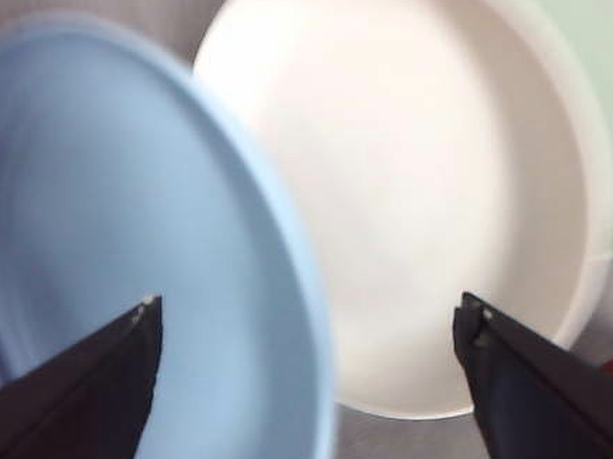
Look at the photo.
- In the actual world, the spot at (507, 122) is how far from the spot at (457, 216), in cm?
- 4.3cm
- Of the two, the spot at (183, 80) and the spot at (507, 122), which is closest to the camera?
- The spot at (183, 80)
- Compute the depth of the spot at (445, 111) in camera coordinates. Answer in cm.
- 25.3cm
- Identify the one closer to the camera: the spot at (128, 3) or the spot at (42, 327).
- The spot at (42, 327)
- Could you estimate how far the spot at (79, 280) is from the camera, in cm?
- 24.5cm
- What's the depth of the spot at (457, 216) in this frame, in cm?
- 25.9cm
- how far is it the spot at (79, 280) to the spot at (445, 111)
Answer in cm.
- 15.7cm
